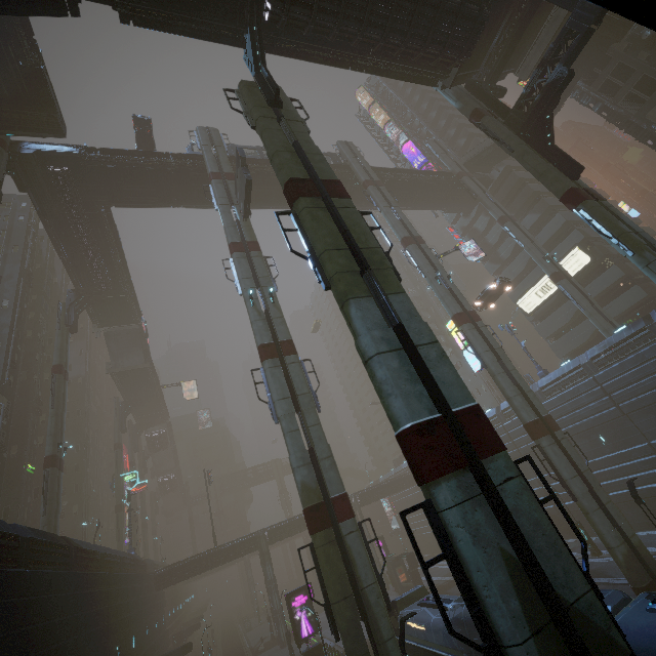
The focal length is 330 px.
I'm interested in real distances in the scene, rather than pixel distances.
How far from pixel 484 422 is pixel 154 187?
1388 inches

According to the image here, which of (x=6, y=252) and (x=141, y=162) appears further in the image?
(x=6, y=252)

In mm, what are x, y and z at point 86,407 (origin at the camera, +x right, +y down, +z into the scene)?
(-40638, 13373, 55219)

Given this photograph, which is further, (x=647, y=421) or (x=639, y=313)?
(x=639, y=313)

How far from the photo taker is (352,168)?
119ft

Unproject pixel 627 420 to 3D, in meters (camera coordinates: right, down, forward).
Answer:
(24.94, 7.72, 27.28)

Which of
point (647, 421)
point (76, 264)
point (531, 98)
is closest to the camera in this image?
point (531, 98)

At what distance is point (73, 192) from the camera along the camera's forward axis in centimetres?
2889

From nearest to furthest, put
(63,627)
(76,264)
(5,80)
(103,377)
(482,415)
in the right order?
1. (482,415)
2. (63,627)
3. (5,80)
4. (76,264)
5. (103,377)

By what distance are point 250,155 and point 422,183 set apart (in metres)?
22.1

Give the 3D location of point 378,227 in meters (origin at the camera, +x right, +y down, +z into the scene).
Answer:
(1.79, -3.56, 11.58)

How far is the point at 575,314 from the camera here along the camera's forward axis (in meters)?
40.5

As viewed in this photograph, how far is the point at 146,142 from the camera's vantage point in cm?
3303

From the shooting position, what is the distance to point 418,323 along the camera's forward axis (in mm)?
8742

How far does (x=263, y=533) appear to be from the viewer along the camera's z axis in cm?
4331

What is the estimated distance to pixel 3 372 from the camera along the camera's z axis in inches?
1297

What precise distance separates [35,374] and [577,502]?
5445 cm

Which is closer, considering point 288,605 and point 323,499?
point 323,499

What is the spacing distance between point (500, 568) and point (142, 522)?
75.4 meters

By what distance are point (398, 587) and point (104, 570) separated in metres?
31.9

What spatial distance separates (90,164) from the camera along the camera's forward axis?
2908 cm

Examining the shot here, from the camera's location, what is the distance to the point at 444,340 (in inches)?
2549

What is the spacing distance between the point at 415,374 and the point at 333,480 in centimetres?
1054
